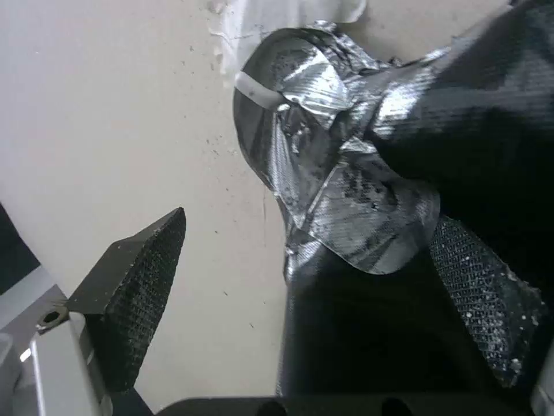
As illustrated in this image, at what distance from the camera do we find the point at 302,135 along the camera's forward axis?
0.122 metres

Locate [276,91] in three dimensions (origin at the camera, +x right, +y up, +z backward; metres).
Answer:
(-0.001, 0.040, -0.128)

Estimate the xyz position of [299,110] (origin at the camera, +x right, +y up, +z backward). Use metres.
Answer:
(0.009, 0.032, -0.123)

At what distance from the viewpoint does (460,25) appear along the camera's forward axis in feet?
0.382

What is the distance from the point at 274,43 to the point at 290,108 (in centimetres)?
2.5

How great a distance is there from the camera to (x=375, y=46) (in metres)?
0.137

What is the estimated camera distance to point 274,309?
28.0 centimetres

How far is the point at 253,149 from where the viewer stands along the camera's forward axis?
0.453ft

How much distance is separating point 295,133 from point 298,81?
17 millimetres

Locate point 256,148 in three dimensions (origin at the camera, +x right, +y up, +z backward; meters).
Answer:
(-0.011, 0.022, -0.137)

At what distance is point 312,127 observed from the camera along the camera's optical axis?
4.71 inches

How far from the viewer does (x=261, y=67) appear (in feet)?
0.428

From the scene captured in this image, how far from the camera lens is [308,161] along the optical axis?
0.398 feet

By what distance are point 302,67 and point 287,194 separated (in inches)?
1.67

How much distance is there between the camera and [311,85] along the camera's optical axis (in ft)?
0.393
